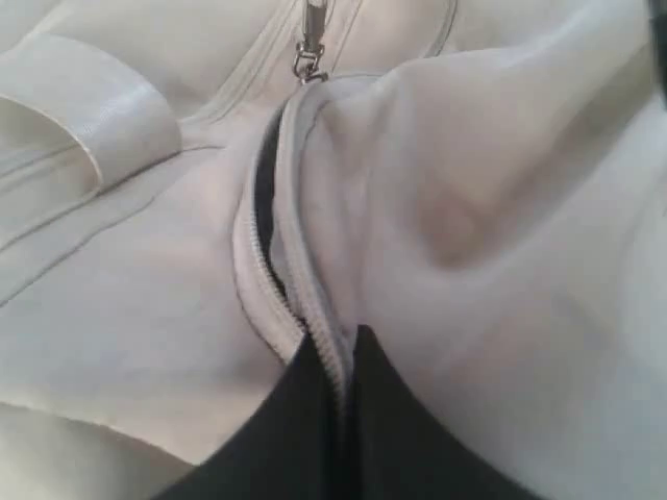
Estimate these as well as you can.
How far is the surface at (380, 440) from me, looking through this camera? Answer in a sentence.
The z-distance from the camera to the surface at (380, 440) is 73 mm.
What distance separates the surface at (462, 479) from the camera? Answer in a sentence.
The scene depth at the surface at (462, 479) is 63 mm.
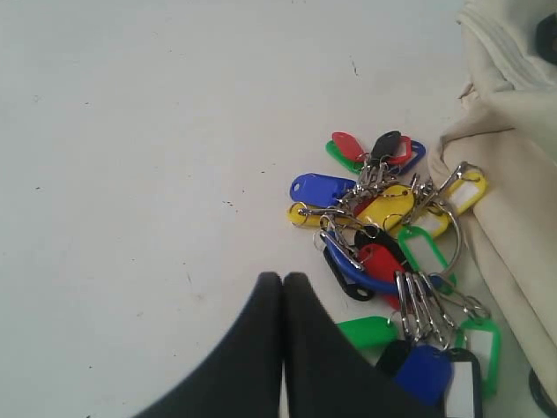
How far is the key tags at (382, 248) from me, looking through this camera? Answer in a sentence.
The z-distance from the camera to the key tags at (382, 248) is 275 mm.
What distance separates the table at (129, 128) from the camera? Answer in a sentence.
The scene depth at the table at (129, 128) is 391 mm.
